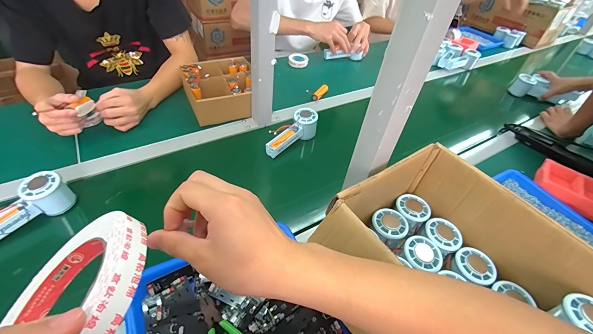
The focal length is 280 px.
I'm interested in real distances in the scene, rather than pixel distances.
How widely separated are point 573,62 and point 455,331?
2.01 m

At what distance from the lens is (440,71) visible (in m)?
1.08

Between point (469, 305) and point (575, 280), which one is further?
point (575, 280)

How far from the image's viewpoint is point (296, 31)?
1.01m

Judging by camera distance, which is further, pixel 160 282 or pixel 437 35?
pixel 160 282

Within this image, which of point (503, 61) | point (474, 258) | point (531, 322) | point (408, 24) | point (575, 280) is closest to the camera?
point (531, 322)

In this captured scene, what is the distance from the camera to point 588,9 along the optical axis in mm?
1627

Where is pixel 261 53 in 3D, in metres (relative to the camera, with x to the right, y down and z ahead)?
(-0.074, -0.236, 0.583)

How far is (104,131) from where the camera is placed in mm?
635

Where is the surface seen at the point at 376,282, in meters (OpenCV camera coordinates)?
(0.063, 0.090, 0.220)

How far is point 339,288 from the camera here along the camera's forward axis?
0.712ft

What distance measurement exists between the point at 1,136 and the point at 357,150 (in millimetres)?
754

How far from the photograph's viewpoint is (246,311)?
36.9 cm

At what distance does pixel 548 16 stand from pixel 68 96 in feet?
6.20

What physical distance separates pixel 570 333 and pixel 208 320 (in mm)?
358

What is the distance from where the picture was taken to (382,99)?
33.4 cm

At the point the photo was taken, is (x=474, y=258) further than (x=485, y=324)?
Yes

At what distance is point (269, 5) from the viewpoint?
0.52 metres

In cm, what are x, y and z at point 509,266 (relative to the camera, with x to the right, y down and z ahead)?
(31.1, 14.5, 41.0)

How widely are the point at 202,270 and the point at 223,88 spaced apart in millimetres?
581

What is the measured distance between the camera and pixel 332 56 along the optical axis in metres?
1.05

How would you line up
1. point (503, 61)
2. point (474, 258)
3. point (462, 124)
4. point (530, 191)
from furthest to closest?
1. point (462, 124)
2. point (503, 61)
3. point (530, 191)
4. point (474, 258)
